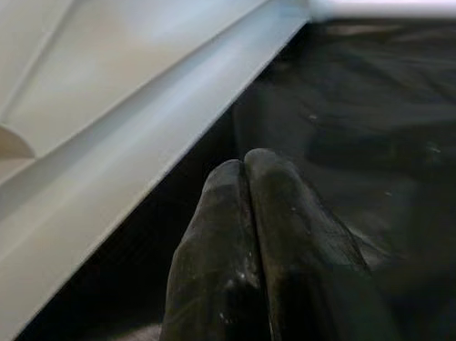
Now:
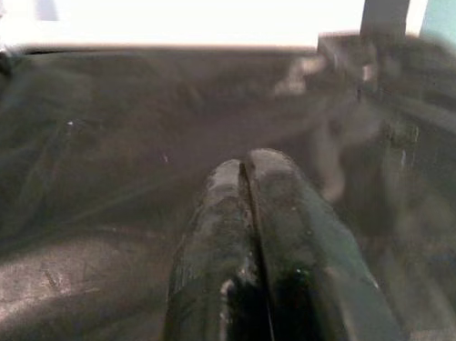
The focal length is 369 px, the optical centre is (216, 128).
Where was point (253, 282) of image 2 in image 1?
on the gripper
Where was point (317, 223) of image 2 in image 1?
on the gripper
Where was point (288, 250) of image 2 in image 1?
on the gripper
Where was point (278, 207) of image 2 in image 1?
on the gripper
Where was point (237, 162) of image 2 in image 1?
on the gripper
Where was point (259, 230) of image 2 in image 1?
on the gripper
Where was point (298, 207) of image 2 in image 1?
on the gripper
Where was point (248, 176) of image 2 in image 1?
on the gripper
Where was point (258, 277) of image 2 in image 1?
on the gripper
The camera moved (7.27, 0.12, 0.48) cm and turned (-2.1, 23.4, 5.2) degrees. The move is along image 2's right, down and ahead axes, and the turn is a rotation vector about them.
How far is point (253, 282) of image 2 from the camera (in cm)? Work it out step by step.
In image 1: it moves with the camera, so can't triangulate
Estimated depth: about 5.9 cm
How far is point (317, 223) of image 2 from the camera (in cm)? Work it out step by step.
In image 1: it moves with the camera, so can't triangulate
Estimated depth: about 6.3 cm
